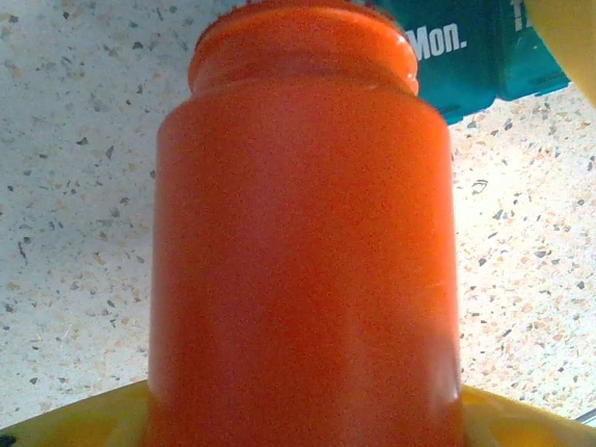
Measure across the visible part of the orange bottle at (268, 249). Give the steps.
True span: about 4.8 cm
Endpoints: (154, 249), (455, 249)
Apparent span = 455 - 154 = 301 px
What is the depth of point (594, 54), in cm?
7.2
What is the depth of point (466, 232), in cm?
14.1
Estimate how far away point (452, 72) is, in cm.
9.9
